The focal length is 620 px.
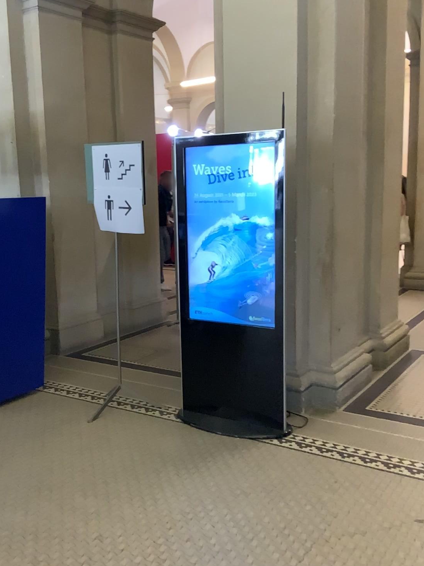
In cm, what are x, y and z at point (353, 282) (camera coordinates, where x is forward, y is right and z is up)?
(474, 107, 1)

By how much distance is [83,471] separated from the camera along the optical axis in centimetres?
333

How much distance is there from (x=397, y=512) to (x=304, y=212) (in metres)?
1.93

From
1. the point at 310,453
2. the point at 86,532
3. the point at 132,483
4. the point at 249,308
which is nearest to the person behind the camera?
the point at 86,532

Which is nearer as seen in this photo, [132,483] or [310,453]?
[132,483]

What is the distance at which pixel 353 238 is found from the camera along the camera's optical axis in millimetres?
4645

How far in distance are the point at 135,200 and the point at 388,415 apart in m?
2.17

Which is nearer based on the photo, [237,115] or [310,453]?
[310,453]

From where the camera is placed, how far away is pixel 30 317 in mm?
4474

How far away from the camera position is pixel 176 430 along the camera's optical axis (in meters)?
3.90

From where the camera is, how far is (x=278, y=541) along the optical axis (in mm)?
2672

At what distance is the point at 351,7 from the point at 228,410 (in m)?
2.74

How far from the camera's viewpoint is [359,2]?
4.16 m

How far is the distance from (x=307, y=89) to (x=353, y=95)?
1.69ft

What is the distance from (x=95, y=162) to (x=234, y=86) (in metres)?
1.06

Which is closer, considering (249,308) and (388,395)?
(249,308)

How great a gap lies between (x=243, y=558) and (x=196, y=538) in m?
0.24

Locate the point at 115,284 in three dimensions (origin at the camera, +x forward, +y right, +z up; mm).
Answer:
(4206, -659, -13)

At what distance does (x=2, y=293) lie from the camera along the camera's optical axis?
4263 mm

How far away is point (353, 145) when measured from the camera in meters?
4.46

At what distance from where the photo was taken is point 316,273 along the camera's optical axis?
415 cm

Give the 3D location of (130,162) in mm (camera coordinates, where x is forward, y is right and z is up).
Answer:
(4051, -537, 787)

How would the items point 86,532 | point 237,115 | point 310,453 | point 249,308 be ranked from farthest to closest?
point 237,115 → point 249,308 → point 310,453 → point 86,532
